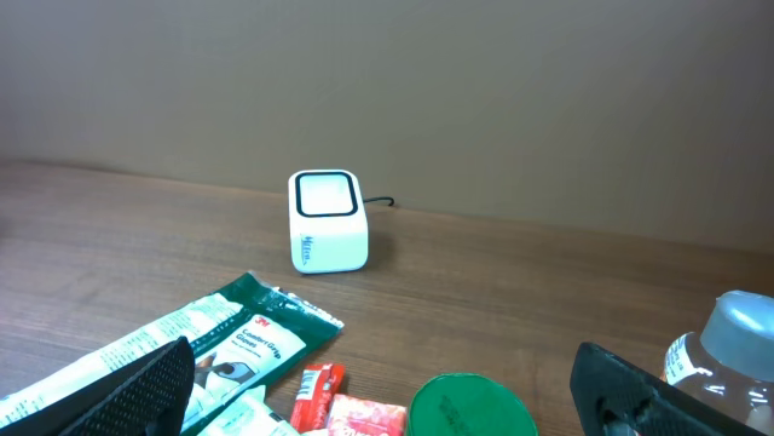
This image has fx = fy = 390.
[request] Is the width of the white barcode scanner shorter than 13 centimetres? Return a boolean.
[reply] True
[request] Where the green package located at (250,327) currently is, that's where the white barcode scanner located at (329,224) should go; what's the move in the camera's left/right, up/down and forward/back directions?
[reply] 5.9 centimetres left / 9.2 centimetres down / 9.1 centimetres back.
